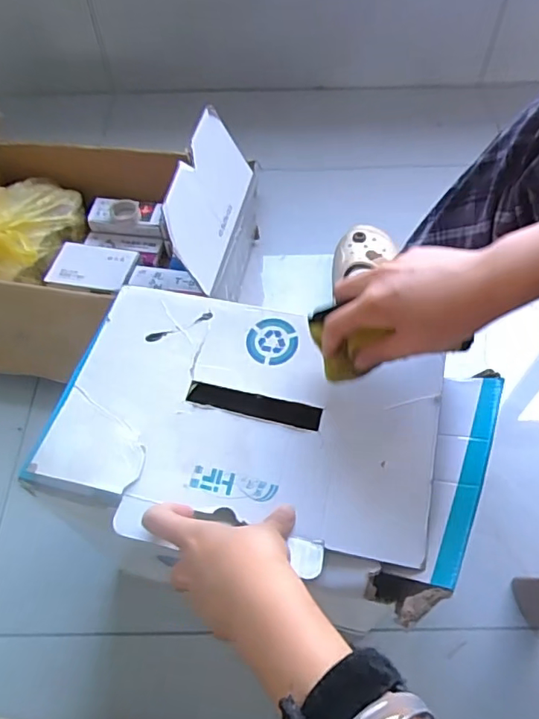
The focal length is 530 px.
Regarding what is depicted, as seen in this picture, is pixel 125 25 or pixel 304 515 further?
pixel 125 25

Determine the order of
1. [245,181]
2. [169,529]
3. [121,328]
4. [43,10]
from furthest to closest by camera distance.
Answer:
[43,10] > [245,181] > [121,328] > [169,529]

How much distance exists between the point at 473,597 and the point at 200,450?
0.400 meters

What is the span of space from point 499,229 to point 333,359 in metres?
0.208

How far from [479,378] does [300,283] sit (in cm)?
45.5

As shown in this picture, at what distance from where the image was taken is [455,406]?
445mm

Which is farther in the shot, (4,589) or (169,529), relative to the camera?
(4,589)

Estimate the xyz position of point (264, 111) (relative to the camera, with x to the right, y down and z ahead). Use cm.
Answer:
(-1.0, -55.1, 120.5)

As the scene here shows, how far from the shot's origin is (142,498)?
38.5 centimetres

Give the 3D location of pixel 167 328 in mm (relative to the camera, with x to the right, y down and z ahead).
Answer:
(-88, -26, 466)

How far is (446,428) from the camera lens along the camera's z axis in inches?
17.17

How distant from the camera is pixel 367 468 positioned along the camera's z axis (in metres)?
0.407

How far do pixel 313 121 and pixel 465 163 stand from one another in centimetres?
39.3

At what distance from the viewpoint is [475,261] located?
1.080ft

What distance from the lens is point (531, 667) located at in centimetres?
56.5

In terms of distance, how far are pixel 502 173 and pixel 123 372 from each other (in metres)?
0.365

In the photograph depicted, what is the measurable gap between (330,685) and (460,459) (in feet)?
0.794

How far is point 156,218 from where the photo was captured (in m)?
0.869

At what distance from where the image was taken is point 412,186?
97.3 centimetres

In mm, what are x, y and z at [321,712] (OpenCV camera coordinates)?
(21, 139, 207)

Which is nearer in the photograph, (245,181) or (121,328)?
(121,328)

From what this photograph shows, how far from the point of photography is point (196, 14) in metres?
1.123

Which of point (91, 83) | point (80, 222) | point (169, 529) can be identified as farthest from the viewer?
point (91, 83)
